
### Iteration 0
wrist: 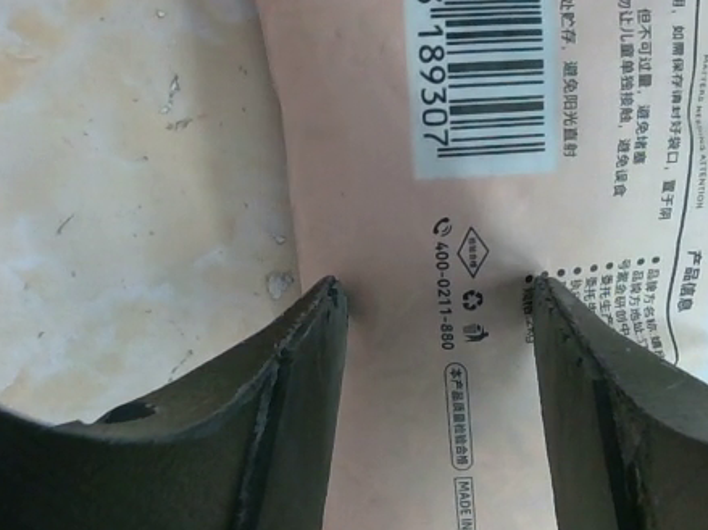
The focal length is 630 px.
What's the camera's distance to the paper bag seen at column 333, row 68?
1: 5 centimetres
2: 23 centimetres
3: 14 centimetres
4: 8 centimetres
3

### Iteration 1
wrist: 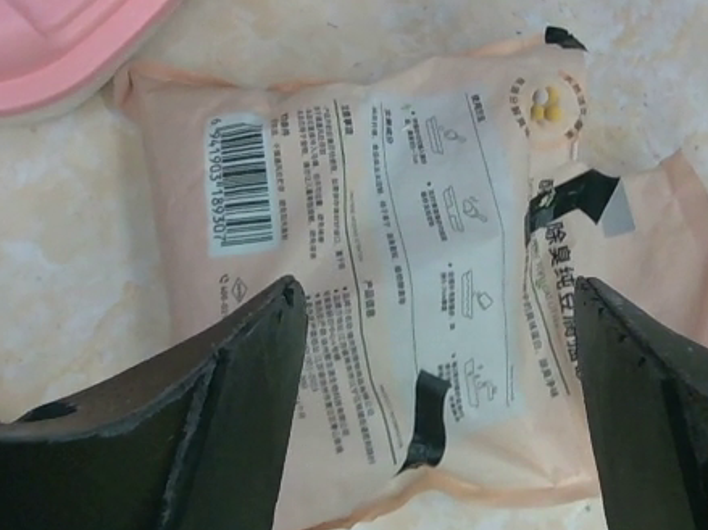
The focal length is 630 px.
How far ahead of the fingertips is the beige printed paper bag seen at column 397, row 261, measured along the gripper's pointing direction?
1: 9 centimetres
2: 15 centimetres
1

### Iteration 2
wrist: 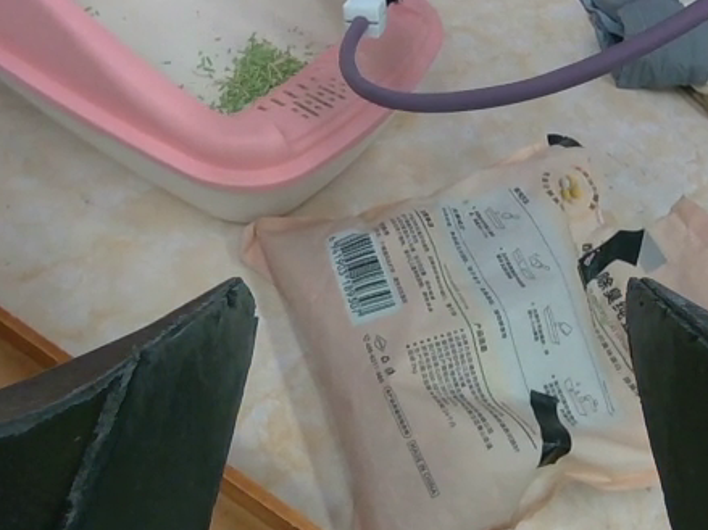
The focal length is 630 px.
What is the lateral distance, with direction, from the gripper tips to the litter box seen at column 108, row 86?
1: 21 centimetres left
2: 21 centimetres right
1

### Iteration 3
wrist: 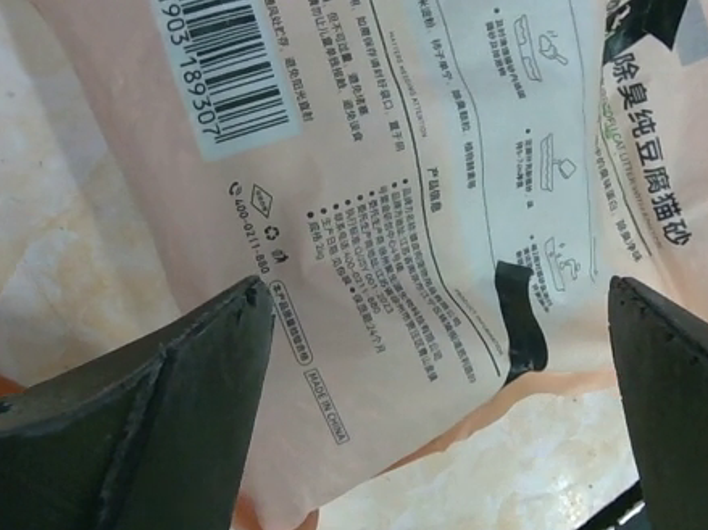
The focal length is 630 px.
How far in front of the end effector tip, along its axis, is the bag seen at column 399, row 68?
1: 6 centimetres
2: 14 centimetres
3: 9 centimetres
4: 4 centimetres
3
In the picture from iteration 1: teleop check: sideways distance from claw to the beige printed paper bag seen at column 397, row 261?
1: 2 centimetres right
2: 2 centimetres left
2
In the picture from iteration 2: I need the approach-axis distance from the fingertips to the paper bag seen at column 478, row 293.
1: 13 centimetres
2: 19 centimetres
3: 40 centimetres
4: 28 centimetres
1
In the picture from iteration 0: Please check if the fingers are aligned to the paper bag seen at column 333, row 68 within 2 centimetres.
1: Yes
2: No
2
